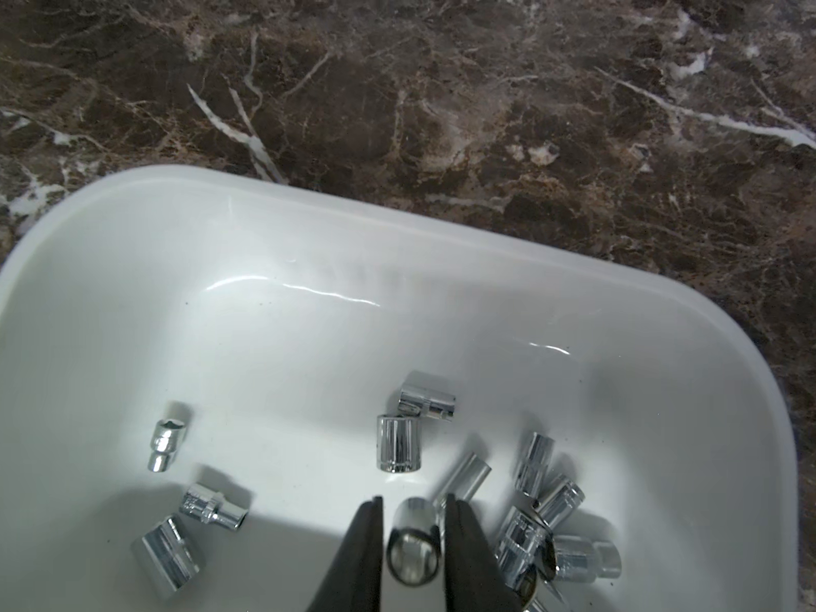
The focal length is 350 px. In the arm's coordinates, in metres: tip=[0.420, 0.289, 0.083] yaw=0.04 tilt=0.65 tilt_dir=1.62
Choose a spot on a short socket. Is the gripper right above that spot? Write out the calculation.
Short socket: pixel (399, 431)
Where the gripper would land: (411, 512)
Gap right in the image ≈ -0.006 m
Gap up in the image ≈ 0.013 m
Image right, in the arm's axes = (cos(yaw), sin(yaw)) = (cos(0.04), sin(0.04)) = (0.999, 0.040)
Image up, in the arm's axes = (-sin(yaw), cos(yaw)) = (-0.040, 0.999)
Move = gap right × image right + gap up × image up = -0.006 × (0.999, 0.040) + 0.013 × (-0.040, 0.999) = (-0.007, 0.013) m
Target = tip + move = (0.420, 0.289) + (-0.007, 0.013) = (0.413, 0.302) m
Distance to move = √((-0.007)² + 0.013²) = 0.015 m
Lined up (within 0.02 m)? 0.015 < 0.02, so yes
